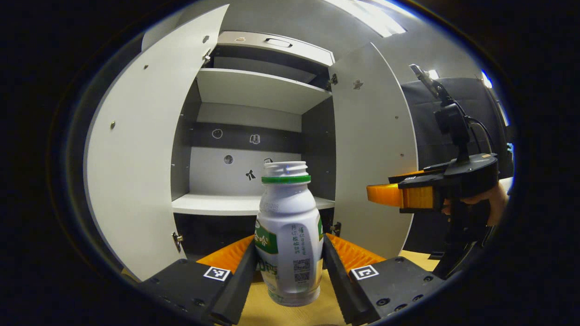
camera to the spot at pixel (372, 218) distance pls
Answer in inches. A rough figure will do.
Maybe 12 in.
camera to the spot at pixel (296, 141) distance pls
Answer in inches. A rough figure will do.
Maybe 28 in.
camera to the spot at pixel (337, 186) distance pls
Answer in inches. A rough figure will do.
Maybe 18 in.
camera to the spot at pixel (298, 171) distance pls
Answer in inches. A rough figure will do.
Maybe 4 in.
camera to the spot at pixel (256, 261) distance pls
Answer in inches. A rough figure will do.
Maybe 4 in.
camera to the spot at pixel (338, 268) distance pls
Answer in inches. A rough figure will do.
Maybe 3 in.
